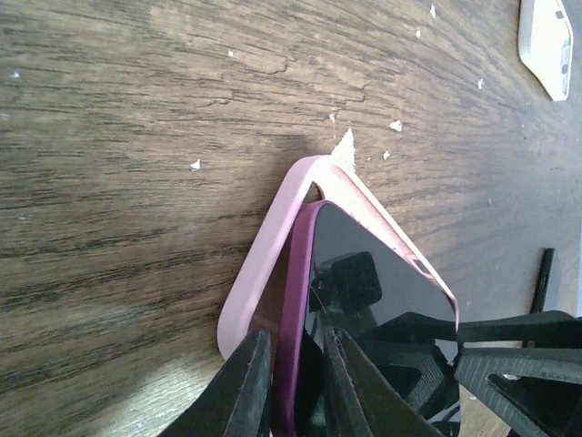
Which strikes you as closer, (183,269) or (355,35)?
(183,269)

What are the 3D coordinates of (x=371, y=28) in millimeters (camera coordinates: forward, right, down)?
(153, 33, -83)

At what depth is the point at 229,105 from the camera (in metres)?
0.106

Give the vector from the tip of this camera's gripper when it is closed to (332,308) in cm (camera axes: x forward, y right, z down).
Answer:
(1.0, 1.1, -0.9)

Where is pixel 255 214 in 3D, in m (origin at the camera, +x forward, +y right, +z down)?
(0.115, -0.012, -0.002)

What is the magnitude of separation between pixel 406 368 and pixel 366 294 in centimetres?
4.1

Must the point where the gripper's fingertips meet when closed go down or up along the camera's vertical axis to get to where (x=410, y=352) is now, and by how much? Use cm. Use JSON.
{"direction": "down", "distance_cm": 1.9}

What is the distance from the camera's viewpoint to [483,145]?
9.93 inches

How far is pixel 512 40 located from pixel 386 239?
0.243m

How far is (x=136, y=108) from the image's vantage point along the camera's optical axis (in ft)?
0.287

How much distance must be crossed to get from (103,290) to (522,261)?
14.57 inches

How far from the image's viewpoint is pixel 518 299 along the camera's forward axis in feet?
1.109

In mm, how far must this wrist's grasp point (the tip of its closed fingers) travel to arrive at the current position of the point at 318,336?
7

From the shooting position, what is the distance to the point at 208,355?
0.105m

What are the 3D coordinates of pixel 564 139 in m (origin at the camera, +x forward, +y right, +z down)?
(0.447, 0.342, -0.104)

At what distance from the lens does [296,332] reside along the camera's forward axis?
9.2 cm

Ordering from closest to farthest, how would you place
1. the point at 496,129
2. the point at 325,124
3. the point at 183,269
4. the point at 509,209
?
the point at 183,269 → the point at 325,124 → the point at 496,129 → the point at 509,209

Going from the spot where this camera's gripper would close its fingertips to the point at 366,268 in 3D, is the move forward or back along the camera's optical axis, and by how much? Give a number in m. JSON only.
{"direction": "forward", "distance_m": 0.031}

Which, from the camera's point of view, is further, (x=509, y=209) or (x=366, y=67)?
(x=509, y=209)

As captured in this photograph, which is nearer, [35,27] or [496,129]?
[35,27]

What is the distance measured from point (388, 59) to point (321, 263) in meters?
0.110

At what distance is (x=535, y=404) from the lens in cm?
16.5

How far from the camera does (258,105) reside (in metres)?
0.114

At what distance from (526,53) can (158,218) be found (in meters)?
0.343

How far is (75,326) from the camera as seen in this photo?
8.1 centimetres

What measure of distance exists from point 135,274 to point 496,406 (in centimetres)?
17.7

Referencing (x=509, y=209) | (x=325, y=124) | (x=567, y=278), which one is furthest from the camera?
(x=567, y=278)
